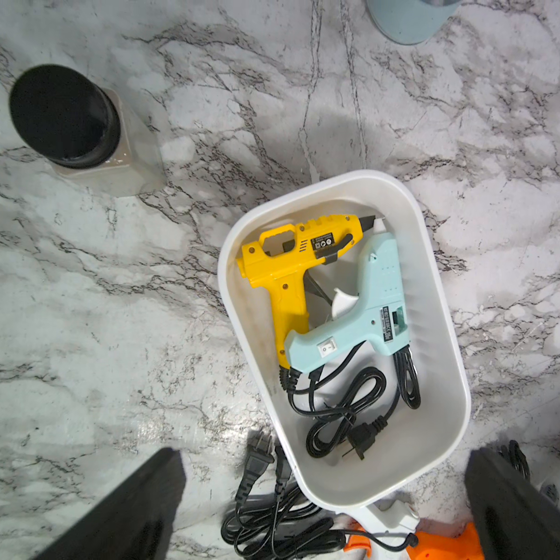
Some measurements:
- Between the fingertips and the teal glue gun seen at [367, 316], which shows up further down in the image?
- The fingertips are further down in the image.
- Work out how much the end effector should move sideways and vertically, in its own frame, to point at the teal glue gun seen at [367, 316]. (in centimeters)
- The alignment correction needed for the teal glue gun seen at [367, 316] in the gripper's frame is 3.9 cm to the right and 5.0 cm down.
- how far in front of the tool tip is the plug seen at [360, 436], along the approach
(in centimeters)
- Roughly 14.3 cm ahead of the tips.
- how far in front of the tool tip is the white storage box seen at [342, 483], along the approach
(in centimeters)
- Roughly 10.6 cm ahead of the tips.
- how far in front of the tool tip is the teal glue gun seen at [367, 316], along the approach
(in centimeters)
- Roughly 15.8 cm ahead of the tips.
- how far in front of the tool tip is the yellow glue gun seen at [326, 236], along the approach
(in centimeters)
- Roughly 17.3 cm ahead of the tips.
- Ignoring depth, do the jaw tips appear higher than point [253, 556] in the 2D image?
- Yes.
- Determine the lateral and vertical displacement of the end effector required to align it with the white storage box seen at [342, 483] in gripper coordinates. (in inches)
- You'd move 0.8 in to the right and 6.9 in down.
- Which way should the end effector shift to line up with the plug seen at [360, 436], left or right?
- Right, that's it.
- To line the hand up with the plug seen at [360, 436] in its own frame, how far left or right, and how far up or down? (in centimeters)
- Aligning the claw with the plug seen at [360, 436] in gripper coordinates takes 3.9 cm to the right and 16.7 cm down.
